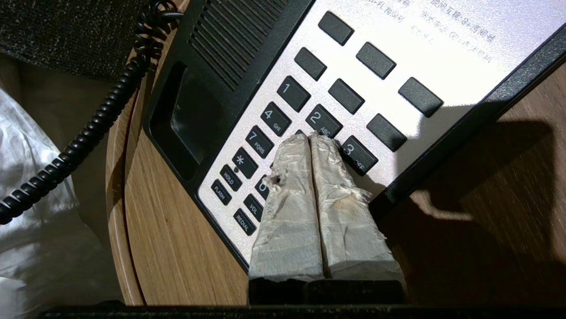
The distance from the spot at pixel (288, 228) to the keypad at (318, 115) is 60 millimeters.
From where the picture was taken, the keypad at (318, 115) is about 123 millimeters away.
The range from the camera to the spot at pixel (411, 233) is 150 millimeters.
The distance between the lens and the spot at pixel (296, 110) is 129 millimeters.
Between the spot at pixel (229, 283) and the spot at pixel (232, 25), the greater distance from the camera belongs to the spot at pixel (229, 283).
